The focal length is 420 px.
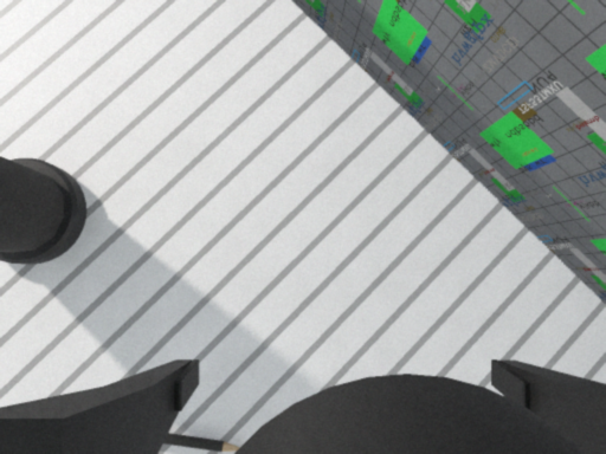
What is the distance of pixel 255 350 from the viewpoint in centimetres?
36.7

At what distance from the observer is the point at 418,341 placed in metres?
0.374

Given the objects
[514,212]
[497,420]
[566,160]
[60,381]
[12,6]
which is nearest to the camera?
[497,420]

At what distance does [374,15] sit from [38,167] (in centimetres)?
49.0

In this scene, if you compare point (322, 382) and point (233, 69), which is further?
point (233, 69)

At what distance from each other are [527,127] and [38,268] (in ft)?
1.884

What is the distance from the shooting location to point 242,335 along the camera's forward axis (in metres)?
0.368

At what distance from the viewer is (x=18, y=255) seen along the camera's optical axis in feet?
1.139

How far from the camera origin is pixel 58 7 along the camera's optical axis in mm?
392

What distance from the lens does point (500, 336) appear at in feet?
1.238

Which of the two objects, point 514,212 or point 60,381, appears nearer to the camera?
point 60,381

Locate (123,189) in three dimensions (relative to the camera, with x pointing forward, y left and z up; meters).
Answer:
(0.377, 0.160, 0.033)

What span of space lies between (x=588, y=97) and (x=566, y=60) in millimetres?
48

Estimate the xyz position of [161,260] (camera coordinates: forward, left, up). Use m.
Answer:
(0.371, 0.124, -0.030)

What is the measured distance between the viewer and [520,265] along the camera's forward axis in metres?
0.385

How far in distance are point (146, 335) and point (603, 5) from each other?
0.484 m

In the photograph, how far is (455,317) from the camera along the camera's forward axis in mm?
377
